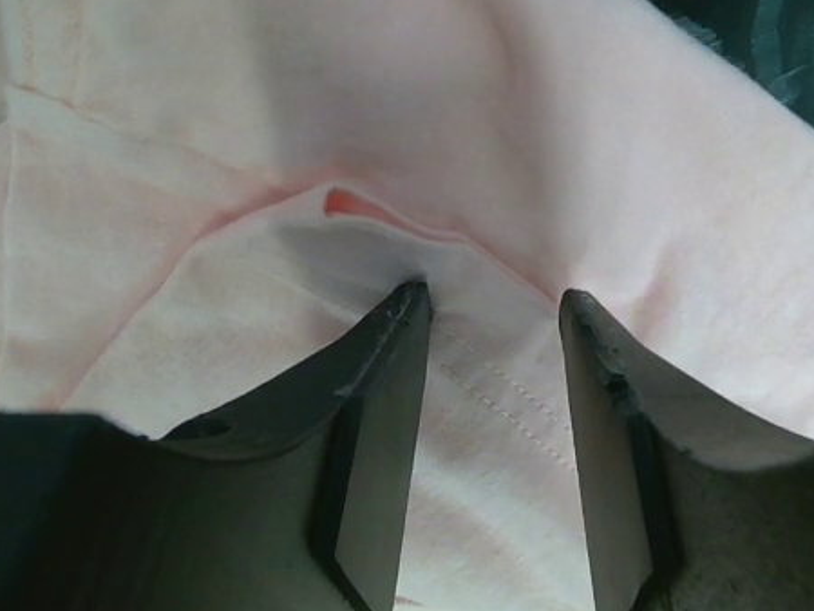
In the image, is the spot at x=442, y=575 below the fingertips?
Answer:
Yes.
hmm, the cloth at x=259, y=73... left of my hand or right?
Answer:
Left.
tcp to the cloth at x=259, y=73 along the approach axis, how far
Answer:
2.4 centimeters.
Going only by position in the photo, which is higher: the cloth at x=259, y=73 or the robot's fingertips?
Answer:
The cloth at x=259, y=73.
